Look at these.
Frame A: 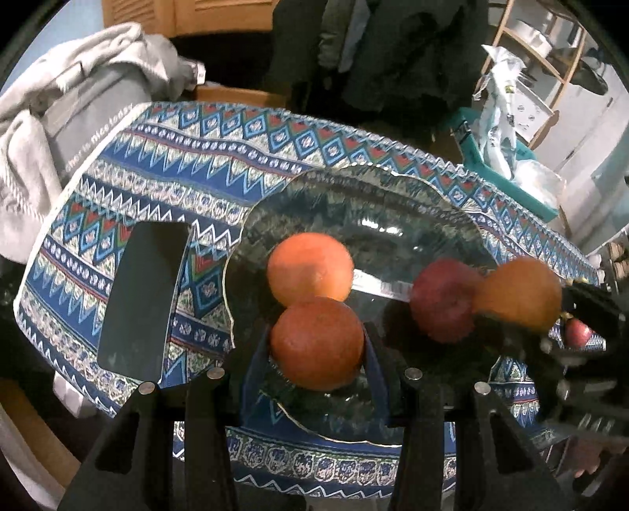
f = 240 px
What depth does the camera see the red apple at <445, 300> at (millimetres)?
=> 157 millimeters.
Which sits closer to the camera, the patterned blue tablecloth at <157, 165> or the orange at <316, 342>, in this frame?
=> The orange.
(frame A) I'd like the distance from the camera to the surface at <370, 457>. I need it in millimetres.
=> 142 millimeters.
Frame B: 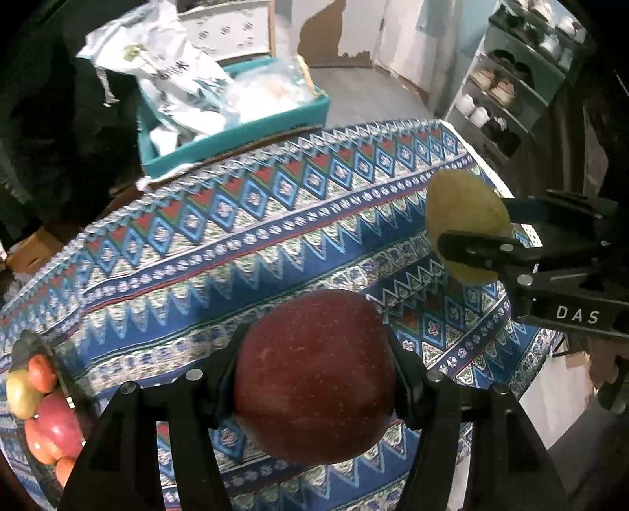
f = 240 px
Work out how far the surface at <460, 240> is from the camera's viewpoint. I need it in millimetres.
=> 116 millimeters.
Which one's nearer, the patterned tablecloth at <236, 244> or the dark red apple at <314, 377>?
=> The dark red apple.
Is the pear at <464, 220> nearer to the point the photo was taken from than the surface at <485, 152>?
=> Yes.
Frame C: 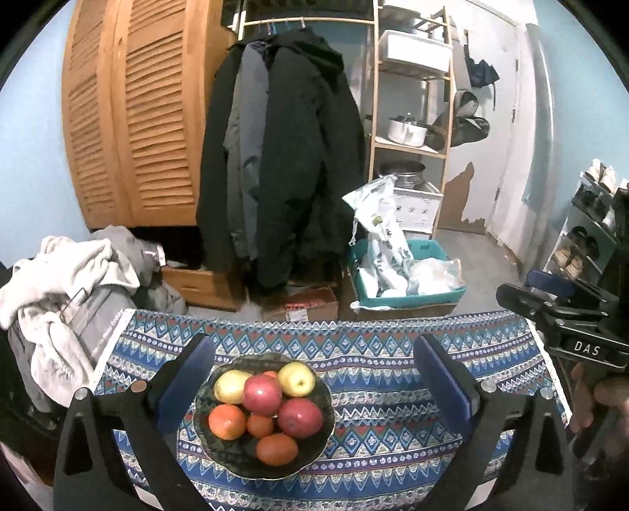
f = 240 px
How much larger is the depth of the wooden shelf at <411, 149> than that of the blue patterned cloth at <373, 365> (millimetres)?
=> 281 millimeters.
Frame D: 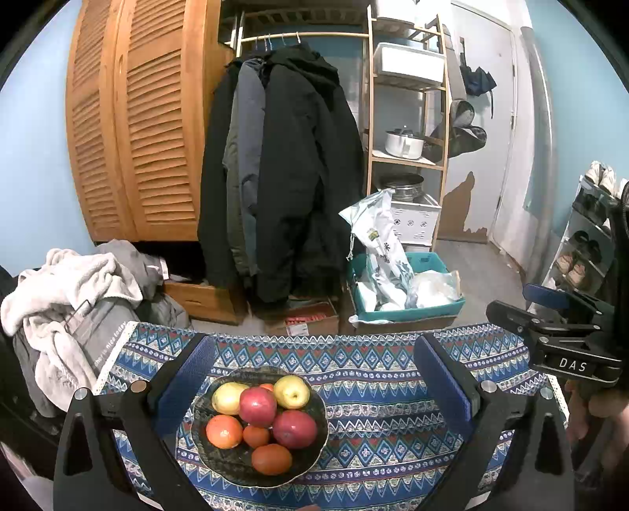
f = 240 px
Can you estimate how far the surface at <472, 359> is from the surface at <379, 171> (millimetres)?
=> 848 millimeters.
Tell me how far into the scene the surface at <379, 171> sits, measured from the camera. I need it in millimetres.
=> 1001 millimeters.
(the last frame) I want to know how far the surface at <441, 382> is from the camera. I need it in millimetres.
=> 79 millimeters.
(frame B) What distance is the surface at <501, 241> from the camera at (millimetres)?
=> 95 millimeters.
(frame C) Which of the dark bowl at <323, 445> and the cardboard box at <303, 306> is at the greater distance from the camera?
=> The cardboard box.
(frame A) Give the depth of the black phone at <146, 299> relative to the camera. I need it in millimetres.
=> 175 millimeters.
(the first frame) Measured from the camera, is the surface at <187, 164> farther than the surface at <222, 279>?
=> Yes.
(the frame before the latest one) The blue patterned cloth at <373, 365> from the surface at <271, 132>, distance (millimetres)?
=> 561 millimeters.
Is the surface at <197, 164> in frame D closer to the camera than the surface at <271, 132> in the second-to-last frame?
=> No.
